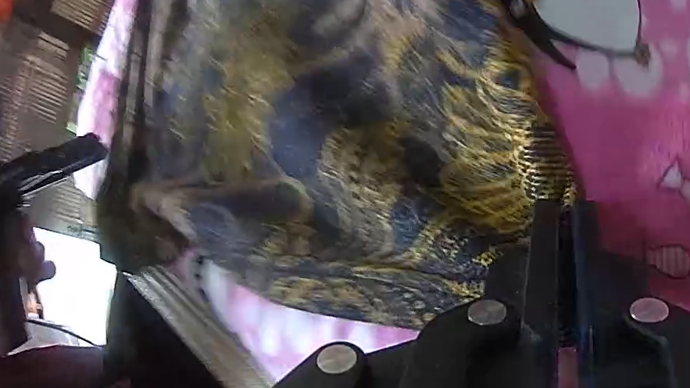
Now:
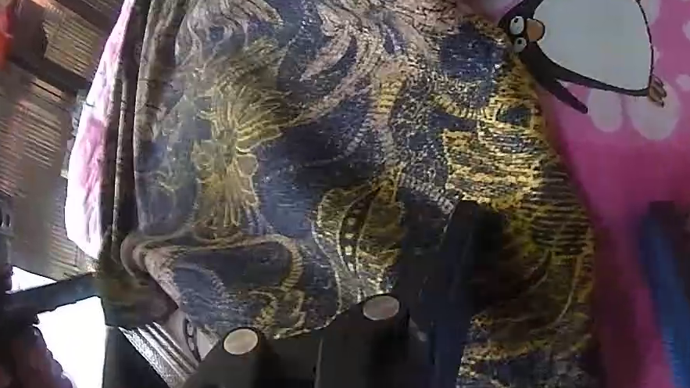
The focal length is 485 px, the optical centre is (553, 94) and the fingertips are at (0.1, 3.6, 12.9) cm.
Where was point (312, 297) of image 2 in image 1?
[317, 230]
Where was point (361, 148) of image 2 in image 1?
[368, 96]
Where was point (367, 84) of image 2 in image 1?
[376, 39]
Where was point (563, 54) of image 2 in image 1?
[557, 16]
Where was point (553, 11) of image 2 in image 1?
out of view
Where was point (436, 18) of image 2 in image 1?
out of view
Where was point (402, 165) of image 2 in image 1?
[405, 114]
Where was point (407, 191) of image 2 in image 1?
[409, 138]
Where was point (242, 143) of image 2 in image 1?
[254, 91]
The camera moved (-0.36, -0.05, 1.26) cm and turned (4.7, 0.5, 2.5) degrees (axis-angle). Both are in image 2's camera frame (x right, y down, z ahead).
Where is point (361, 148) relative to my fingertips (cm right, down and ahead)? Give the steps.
Match in image 1: (368, 96)
Lens distortion: small
Corrected for the turn = (368, 96) rotated by (-4.7, -0.5, -2.5) degrees = (363, 144)
Parallax in y = 144 − 148 = -4 px, too small to triangulate
Depth by eye ≈ 15.1 cm
Right of the camera ≈ -6.4 cm
Down from the camera ≈ 1.8 cm
Offset = (right, down, depth) − fingertips = (-6.4, 1.8, 15.1) − (0.1, 3.6, 12.9) = (-6.5, -1.8, 2.2) cm
Between the fingers? no
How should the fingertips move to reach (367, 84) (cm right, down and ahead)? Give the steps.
Match in image 1: (376, 39)
Lens distortion: small
Corrected for the turn = (376, 39) rotated by (-4.7, -0.5, -2.5) degrees = (371, 87)
Parallax in x = 371 − 367 = 4 px, too small to triangulate
Depth by eye ≈ 16.1 cm
Right of the camera ≈ -6.5 cm
Down from the camera ≈ -0.3 cm
Offset = (right, down, depth) − fingertips = (-6.5, -0.3, 16.1) − (0.1, 3.6, 12.9) = (-6.6, -3.9, 3.2) cm
Between the fingers? no
